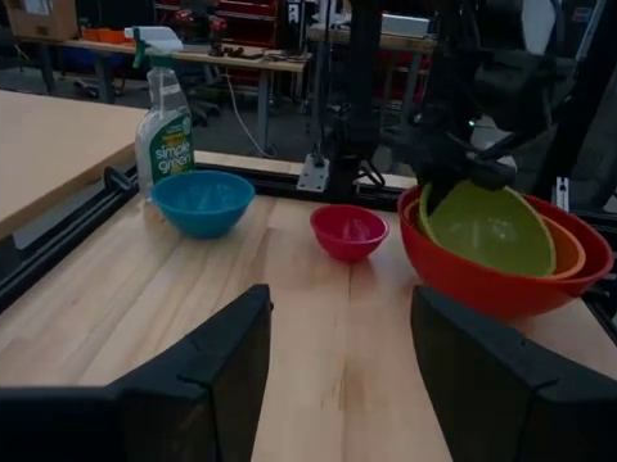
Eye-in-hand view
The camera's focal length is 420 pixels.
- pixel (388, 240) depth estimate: 680 millimeters.
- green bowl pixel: (489, 225)
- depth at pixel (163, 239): 624 millimeters.
